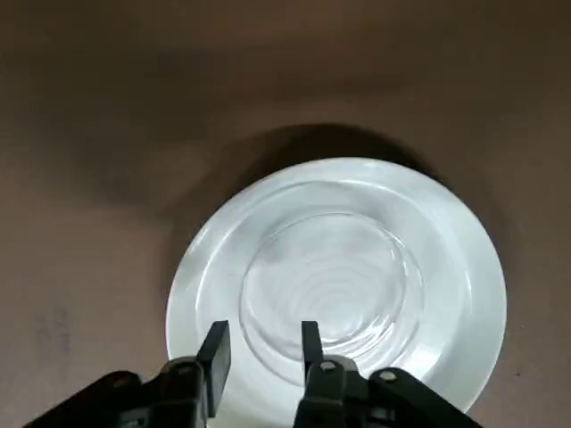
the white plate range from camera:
19.5 centimetres
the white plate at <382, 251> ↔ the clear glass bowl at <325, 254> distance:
3.3 centimetres
